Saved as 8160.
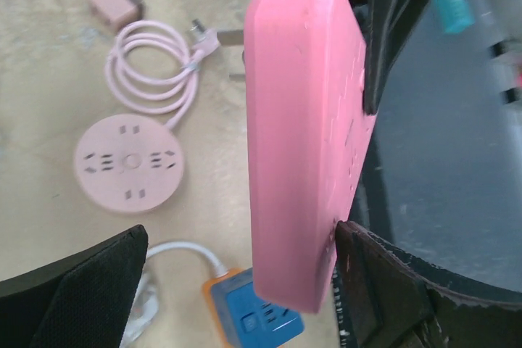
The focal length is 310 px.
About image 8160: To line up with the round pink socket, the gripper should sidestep left.
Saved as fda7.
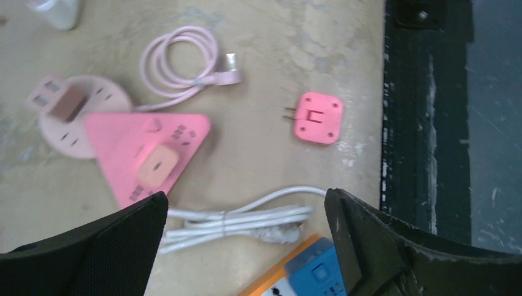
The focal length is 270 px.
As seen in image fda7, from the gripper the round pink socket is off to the left.
